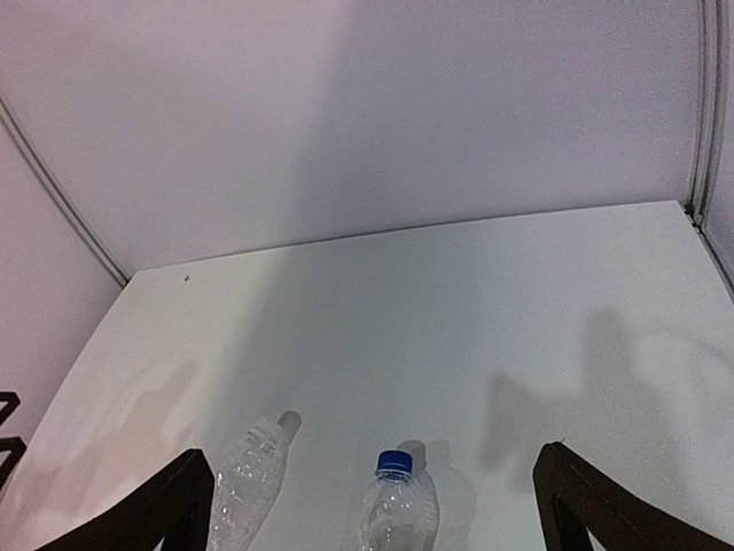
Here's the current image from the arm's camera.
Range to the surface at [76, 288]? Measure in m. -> Approximately 0.741 m.
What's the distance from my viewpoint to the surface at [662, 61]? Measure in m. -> About 0.331 m.
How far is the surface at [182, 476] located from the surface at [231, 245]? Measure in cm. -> Roughly 66.9 cm in a straight line.
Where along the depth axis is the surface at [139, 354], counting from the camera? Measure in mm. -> 594 mm or so.
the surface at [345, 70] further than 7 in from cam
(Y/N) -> Y
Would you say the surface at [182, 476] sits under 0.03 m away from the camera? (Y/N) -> N
